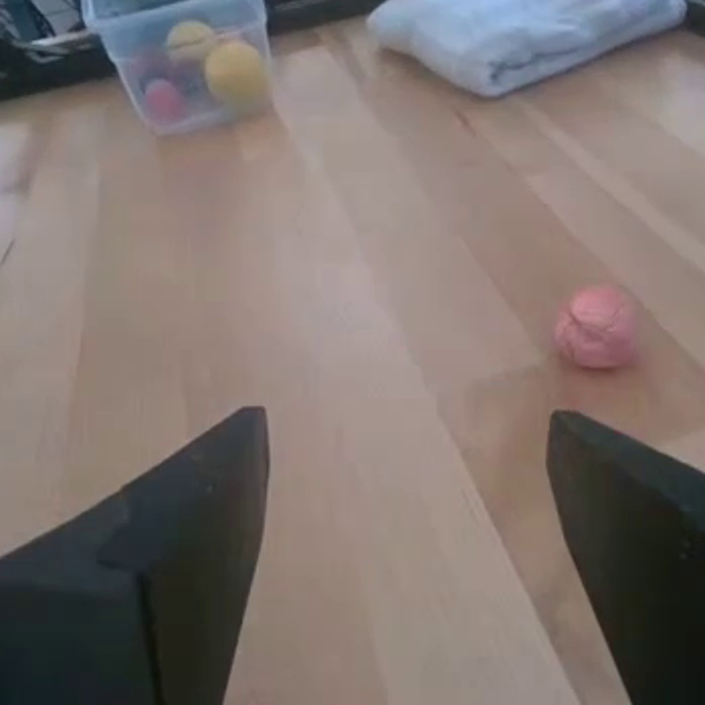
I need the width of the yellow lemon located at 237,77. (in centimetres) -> 4.3
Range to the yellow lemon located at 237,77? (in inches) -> 17.6
